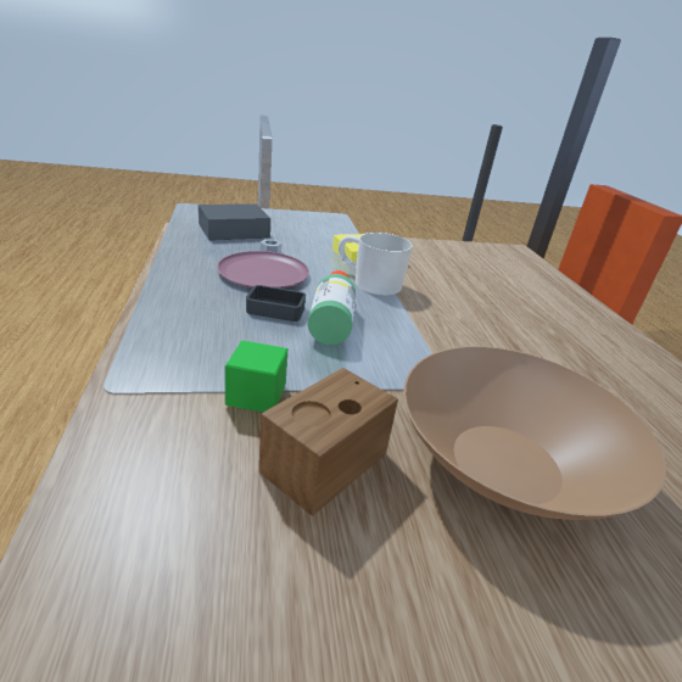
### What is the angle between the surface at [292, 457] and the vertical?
about 0°

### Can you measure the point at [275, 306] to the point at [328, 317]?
about 3.5 in

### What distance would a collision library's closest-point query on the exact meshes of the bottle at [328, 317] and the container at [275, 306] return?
about 0.5 in

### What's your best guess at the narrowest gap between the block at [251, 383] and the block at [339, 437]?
about 1.7 in

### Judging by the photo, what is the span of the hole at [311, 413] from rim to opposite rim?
about 1.2 in

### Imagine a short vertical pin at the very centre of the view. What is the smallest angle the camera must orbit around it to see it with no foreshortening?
about 31°

